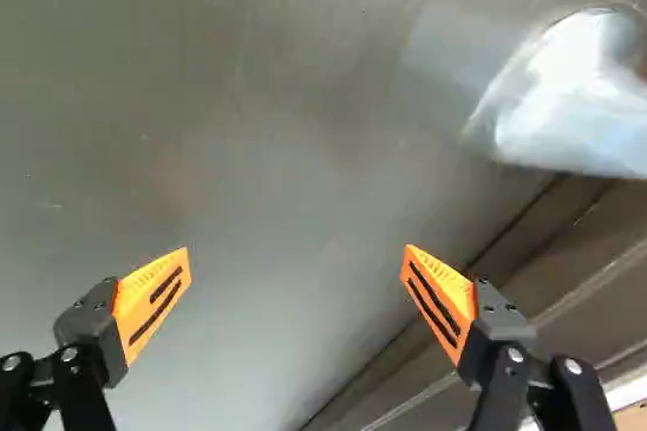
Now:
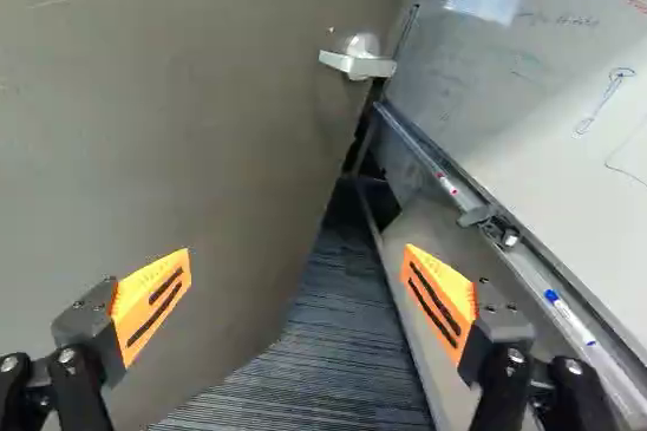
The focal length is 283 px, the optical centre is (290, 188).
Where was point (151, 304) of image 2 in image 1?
on the gripper
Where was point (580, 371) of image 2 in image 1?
on the gripper
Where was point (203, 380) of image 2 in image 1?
hidden
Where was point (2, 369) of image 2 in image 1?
on the gripper
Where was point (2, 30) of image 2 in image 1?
out of view
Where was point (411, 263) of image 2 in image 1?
on the gripper
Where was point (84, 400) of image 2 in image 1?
on the gripper
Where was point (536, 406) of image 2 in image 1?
on the gripper
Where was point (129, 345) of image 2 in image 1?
on the gripper
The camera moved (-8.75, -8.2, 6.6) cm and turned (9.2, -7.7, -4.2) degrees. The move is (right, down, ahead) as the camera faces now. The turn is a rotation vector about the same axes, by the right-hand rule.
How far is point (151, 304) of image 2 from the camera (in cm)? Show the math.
In image 1: it moves with the camera, so can't triangulate
Depth ≈ 14.6 cm
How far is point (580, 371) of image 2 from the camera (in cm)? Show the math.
In image 1: it moves with the camera, so can't triangulate
Depth ≈ 9.6 cm
